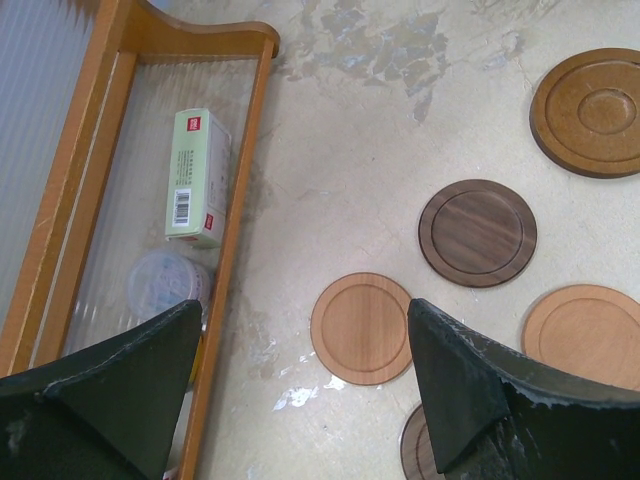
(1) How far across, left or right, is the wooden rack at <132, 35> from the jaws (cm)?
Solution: Left 18.8 centimeters
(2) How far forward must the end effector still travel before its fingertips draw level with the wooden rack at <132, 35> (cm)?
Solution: About 34.6 centimeters
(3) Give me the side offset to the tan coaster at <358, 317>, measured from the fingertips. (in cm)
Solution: Right 3.6 centimeters
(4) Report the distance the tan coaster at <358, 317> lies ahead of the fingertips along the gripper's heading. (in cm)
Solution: About 8.9 centimeters
